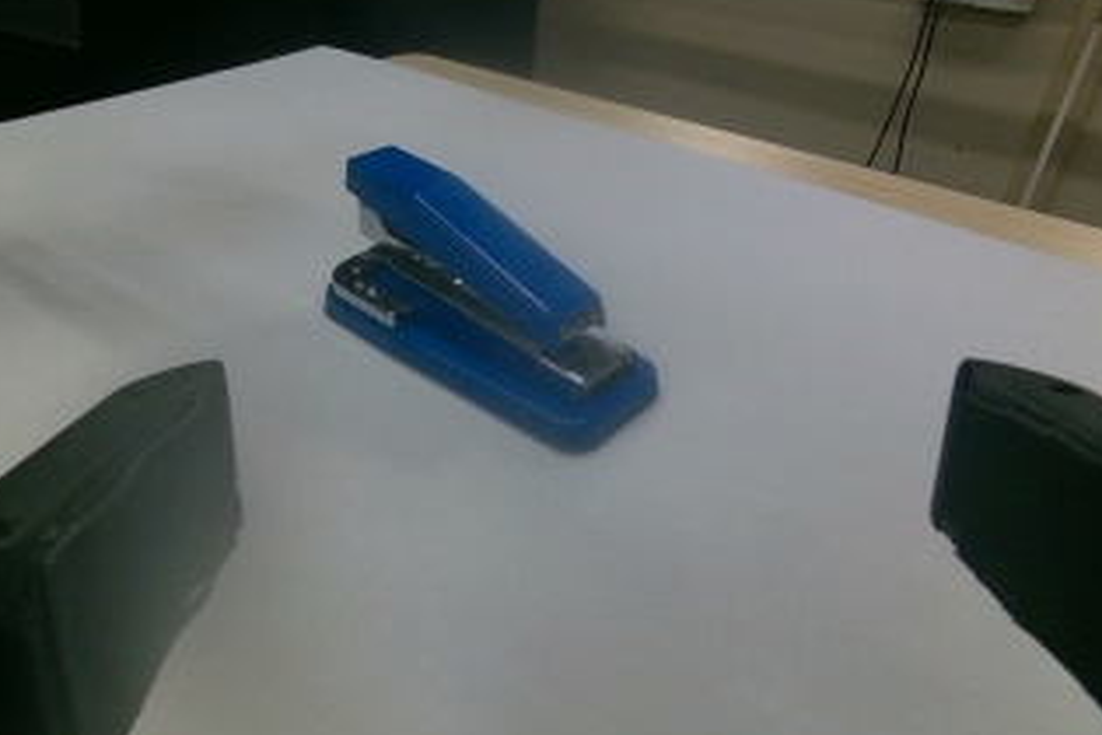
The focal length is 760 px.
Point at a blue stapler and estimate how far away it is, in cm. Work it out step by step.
Pixel: (460, 295)
Edges: (438, 380), (527, 237)
Size in the image = sqrt((527 - 438)**2 + (380 - 237)**2) = 168 px
True size ~ 5.7 cm
Depth = focal length * true size / size in the image = 760 * 5.7 / 168 = 25.8 cm
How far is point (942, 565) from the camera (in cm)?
20.0
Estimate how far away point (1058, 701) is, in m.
0.17
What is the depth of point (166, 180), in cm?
41.3
